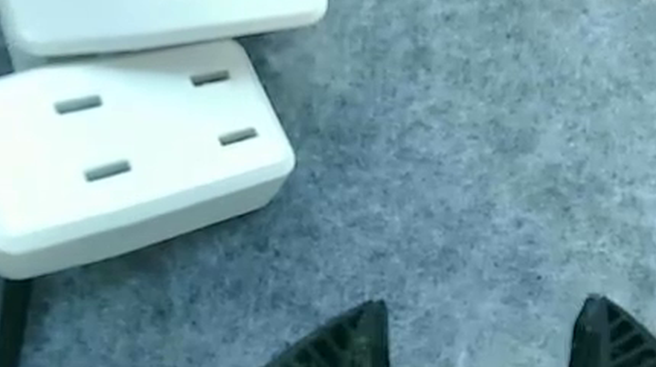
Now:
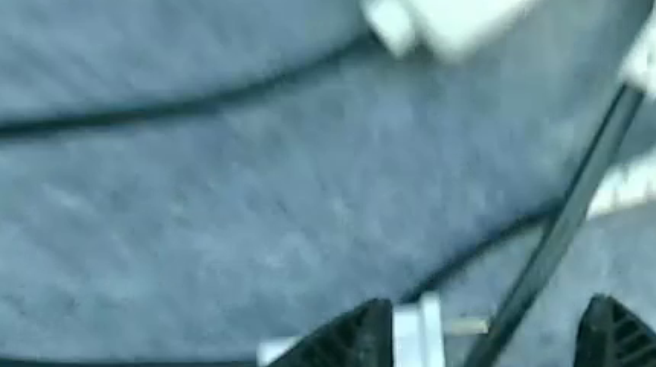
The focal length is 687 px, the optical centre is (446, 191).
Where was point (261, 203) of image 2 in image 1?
out of view
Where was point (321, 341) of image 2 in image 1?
on the gripper
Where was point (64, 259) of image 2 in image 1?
out of view
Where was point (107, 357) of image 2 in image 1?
out of view
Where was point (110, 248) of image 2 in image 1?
out of view
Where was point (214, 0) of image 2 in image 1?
out of view
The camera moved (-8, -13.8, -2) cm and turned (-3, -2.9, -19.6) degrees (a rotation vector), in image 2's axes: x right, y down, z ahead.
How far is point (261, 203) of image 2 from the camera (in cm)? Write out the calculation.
Match in image 1: out of view, so can't triangulate
Depth ≈ 16.4 cm
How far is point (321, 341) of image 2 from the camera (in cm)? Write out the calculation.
Match in image 1: it moves with the camera, so can't triangulate
Depth ≈ 11.3 cm
